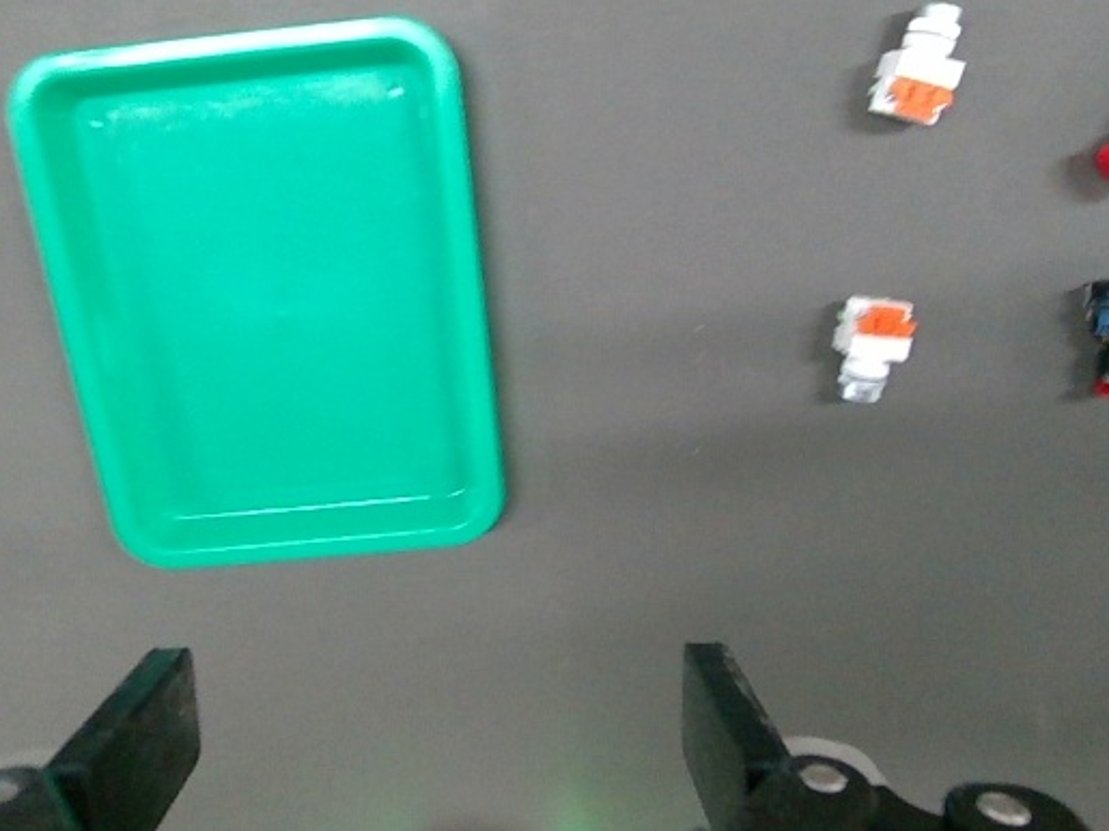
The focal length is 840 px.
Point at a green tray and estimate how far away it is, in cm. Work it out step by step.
Pixel: (253, 199)
Edges: (227, 34), (285, 559)
Span in pixels = sqrt((285 - 227)**2 + (559 - 34)**2) = 528 px
Physical span ~ 33.4 cm
Distance from the camera = focal length * physical span / span in pixels = 840 * 33.4 / 528 = 53.1 cm
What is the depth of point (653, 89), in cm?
50.3
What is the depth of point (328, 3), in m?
0.490
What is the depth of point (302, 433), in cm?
57.0
